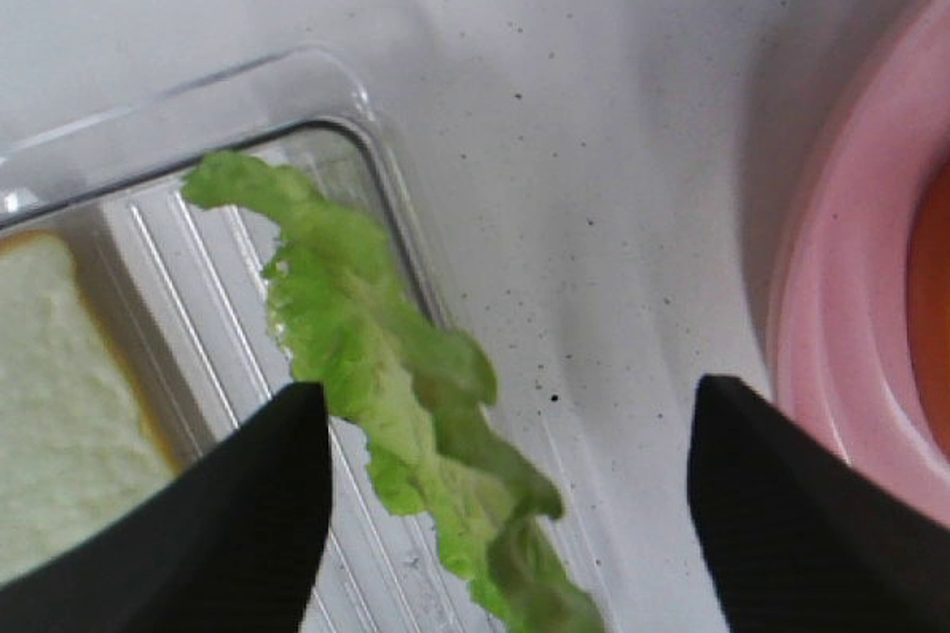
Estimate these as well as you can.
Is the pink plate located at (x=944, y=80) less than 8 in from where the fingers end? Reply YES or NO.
YES
